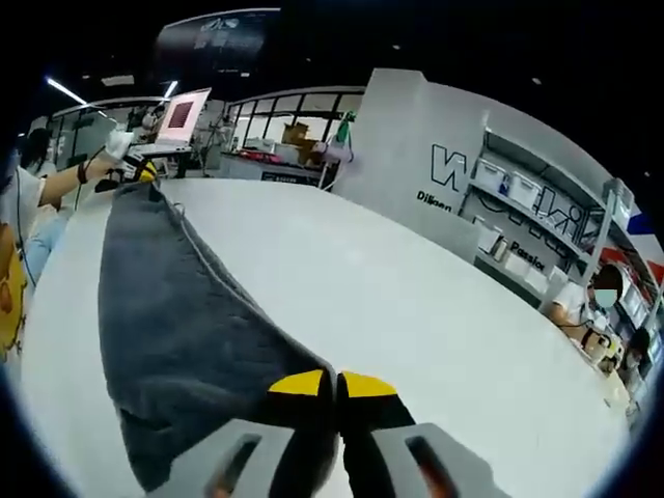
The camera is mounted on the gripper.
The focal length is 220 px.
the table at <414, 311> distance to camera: 1.1 ft.
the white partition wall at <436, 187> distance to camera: 7.3 ft.
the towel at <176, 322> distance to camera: 0.5 ft.
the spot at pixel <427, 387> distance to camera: 0.7 ft.
